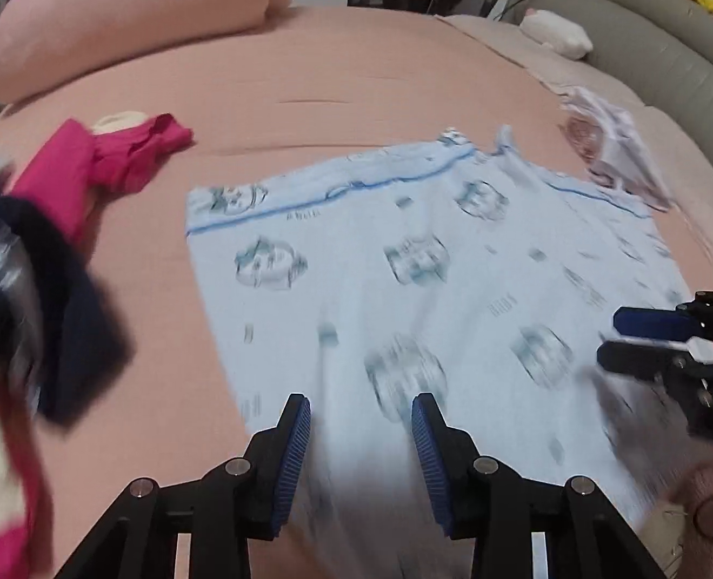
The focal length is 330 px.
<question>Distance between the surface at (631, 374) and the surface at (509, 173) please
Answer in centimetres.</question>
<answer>19.8</answer>
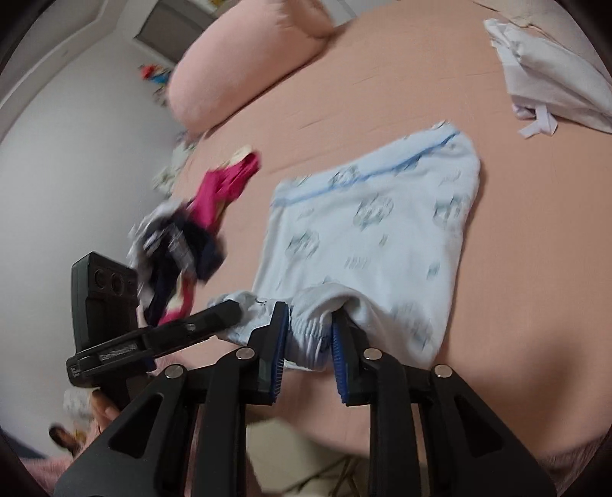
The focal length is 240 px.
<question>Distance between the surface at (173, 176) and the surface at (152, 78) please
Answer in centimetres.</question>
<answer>118.7</answer>
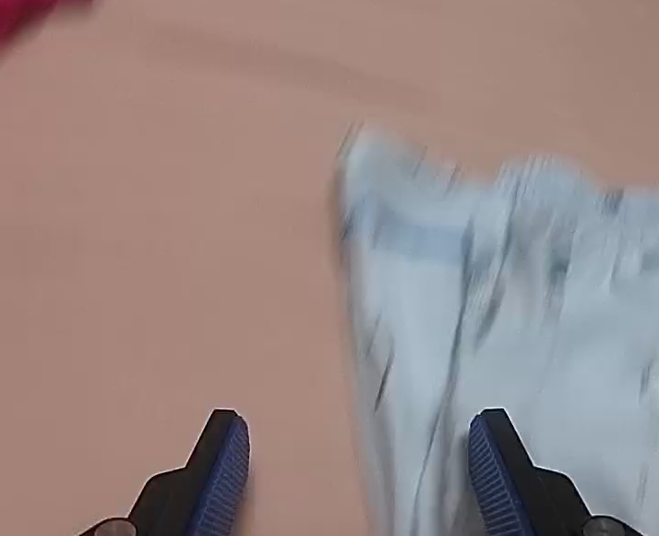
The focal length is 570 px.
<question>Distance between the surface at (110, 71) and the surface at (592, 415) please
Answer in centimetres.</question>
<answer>21.5</answer>
